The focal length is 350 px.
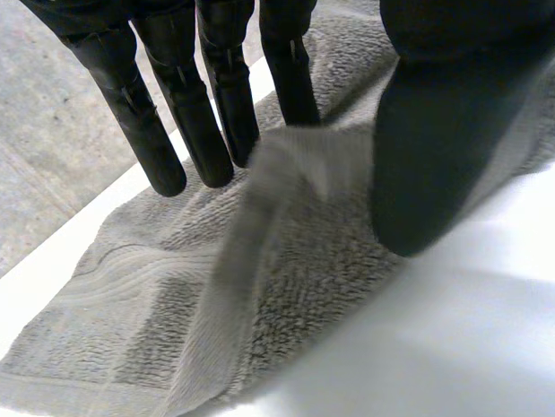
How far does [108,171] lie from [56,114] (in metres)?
0.134

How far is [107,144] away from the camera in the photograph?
0.706 meters

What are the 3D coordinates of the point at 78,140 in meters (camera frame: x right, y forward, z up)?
(-0.380, 0.673, 0.130)

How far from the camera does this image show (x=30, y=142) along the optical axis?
623 mm

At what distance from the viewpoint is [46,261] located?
574 mm

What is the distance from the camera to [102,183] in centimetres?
70.1

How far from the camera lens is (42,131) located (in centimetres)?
63.6

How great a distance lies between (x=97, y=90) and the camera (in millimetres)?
695

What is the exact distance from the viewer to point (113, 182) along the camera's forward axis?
0.711 metres

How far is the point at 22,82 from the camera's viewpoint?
2.021ft

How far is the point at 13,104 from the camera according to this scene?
0.609 m

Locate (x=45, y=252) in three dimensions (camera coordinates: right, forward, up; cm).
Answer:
(-39.7, 60.1, -7.5)

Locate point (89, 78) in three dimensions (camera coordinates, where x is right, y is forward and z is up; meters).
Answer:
(-0.366, 0.684, 0.253)

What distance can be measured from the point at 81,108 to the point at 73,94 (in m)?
0.026
